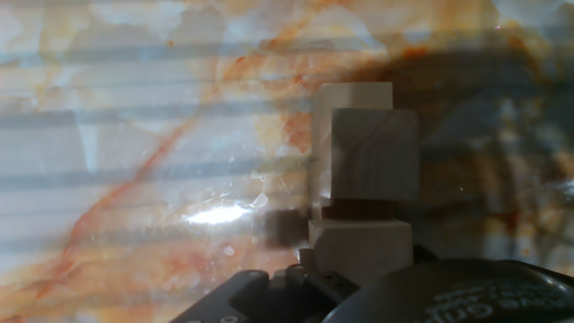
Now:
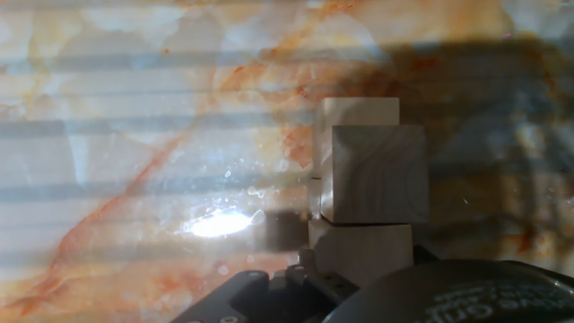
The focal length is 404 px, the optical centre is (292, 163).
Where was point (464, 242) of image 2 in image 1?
[455, 220]
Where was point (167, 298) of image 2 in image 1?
[176, 278]
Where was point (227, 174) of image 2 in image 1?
[230, 160]
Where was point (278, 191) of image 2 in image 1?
[279, 175]
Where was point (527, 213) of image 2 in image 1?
[514, 192]
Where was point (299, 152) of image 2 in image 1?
[298, 137]
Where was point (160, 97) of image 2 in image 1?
[165, 87]
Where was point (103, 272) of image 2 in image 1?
[114, 254]
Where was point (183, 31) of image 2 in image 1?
[186, 24]
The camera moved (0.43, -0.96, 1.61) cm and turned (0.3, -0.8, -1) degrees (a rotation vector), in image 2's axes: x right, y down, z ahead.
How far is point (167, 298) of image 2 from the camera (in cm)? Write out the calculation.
Same point in image 1: (176, 278)
Lens distortion: small
With the camera's turn undone = (176, 278) rotated by (-0.3, 0.8, 1) degrees = (180, 278)
Disparity in y = 278 - 298 = -20 px
Pixels from centre = 278 - 163 = 115 px
Depth = (focal length * move down - pixels from centre * move ahead) / disparity = (404 * (-0.96) - 115 * 1.61) / (-20) = (-387.84 - 185.15) / (-20) = -572.99 / (-20) = 28.6 cm
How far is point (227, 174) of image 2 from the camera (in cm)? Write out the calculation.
Same point in image 1: (230, 160)
Lens distortion: small
With the camera's turn undone = (230, 160) rotated by (-0.3, 0.8, 1) degrees = (236, 161)
Disparity in y = 161 - 174 = -13 px
Pixels from centre = 161 - 163 = -2 px
Depth = (focal length * move down - pixels from centre * move ahead) / disparity = (404 * (-0.96) - (-2) * 1.61) / (-13) = (-387.84 - (-3.22)) / (-13) = -384.62 / (-13) = 29.6 cm
